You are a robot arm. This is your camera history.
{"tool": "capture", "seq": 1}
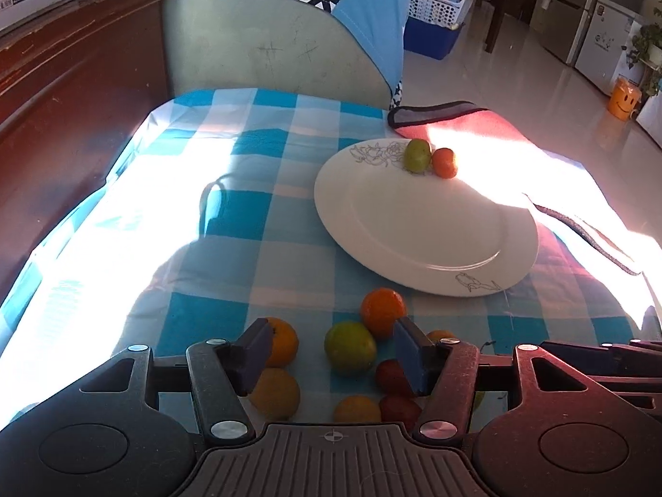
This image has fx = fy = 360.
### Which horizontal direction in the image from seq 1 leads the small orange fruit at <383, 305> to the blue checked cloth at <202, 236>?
left

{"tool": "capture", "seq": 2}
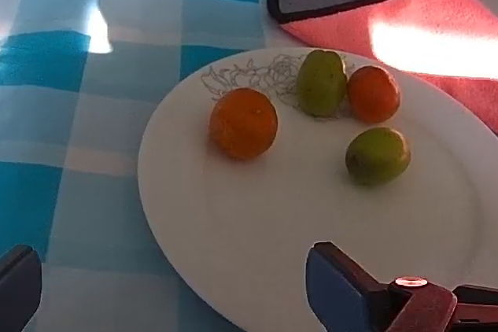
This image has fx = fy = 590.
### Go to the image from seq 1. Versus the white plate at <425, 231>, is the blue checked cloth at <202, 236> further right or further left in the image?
left

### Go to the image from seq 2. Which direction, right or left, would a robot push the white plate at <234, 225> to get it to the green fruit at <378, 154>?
right

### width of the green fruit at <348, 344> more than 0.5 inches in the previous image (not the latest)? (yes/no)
yes

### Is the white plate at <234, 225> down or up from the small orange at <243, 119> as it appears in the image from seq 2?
down

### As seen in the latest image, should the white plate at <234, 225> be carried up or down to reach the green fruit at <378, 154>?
up

